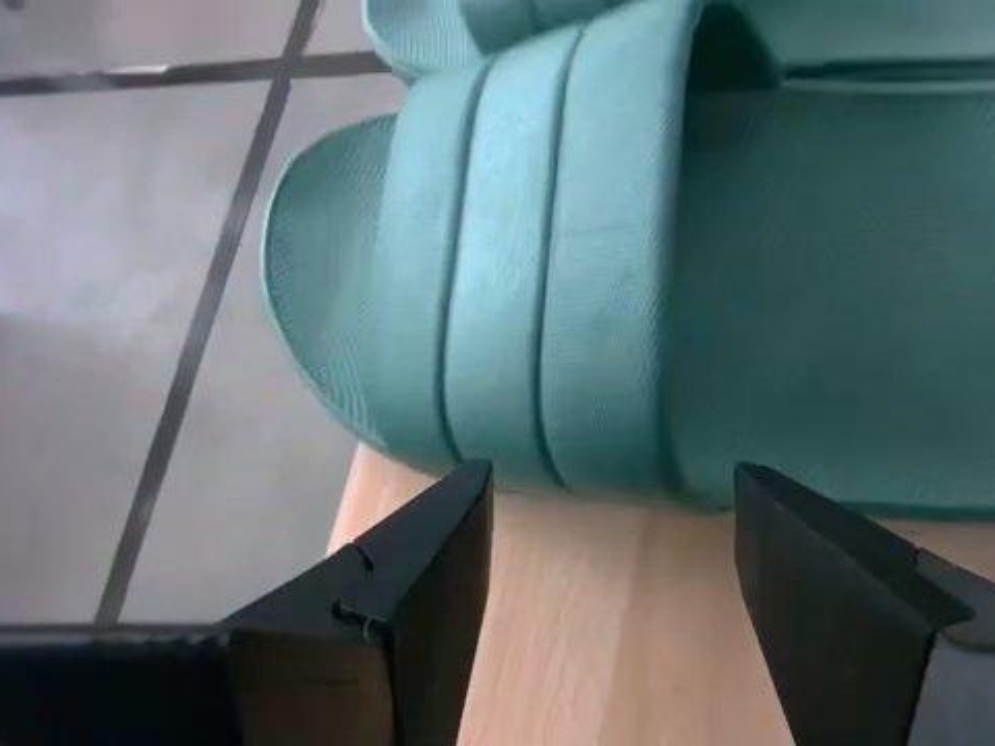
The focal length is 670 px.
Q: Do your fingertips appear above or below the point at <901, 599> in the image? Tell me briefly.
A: The fingertips appear above the point at <901, 599> in the image.
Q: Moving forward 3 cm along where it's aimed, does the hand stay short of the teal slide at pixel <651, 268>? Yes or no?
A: no
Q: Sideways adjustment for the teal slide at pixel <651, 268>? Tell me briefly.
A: 0.5 cm right, roughly.
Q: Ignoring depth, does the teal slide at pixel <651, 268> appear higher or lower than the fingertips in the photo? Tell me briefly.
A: The teal slide at pixel <651, 268> is higher in the photo.
